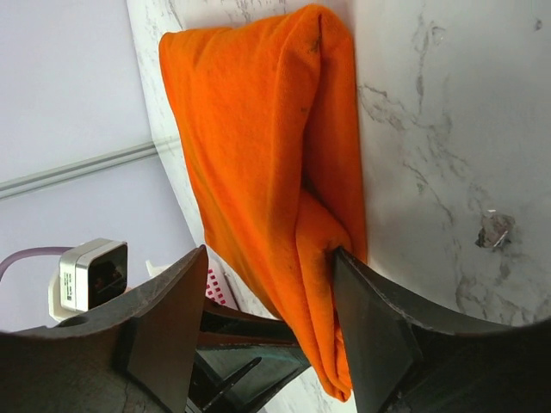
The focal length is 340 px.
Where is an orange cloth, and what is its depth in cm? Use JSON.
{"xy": [261, 94], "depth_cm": 14.1}
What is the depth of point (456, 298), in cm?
11.1
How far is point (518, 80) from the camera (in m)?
0.072
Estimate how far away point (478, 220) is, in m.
0.093
